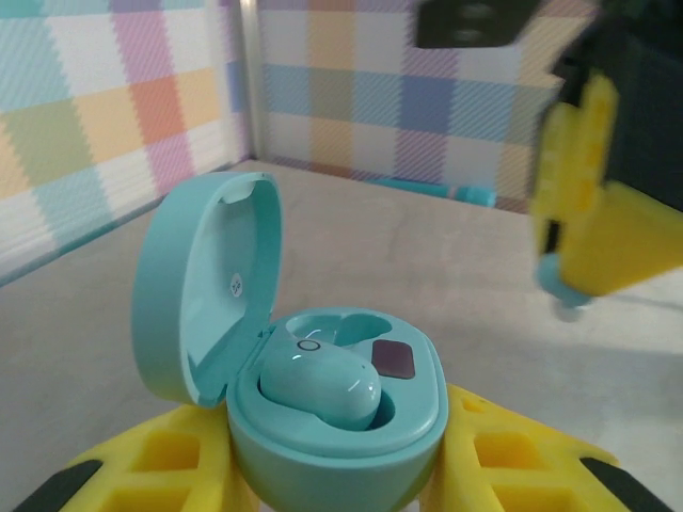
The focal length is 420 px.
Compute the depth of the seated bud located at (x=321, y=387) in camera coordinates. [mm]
It's about 65 millimetres away.
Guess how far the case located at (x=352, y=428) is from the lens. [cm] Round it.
Around 6 centimetres.
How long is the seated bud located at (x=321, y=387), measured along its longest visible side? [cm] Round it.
Somewhere around 2 centimetres.
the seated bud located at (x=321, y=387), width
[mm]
Approximately 12 millimetres.
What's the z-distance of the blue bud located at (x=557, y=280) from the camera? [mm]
Approximately 137 millimetres.
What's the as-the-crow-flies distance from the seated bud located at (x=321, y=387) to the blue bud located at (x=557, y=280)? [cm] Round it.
10 centimetres or so.
